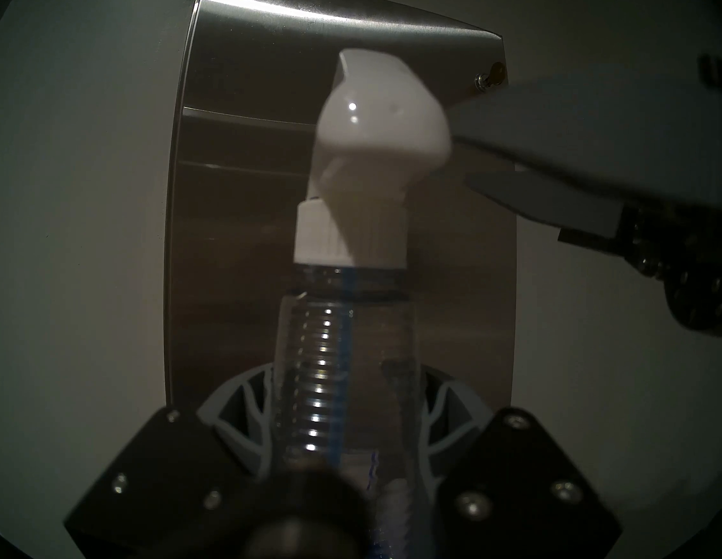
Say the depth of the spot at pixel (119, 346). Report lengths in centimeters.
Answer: 24.5 cm
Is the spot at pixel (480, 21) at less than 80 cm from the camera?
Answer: yes
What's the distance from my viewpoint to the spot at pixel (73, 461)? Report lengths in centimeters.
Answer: 23.0 cm
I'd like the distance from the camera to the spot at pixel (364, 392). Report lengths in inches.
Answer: 3.3 in
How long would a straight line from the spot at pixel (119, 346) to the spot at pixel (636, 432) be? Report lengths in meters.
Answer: 0.735 m
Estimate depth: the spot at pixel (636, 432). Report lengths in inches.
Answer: 17.4 in
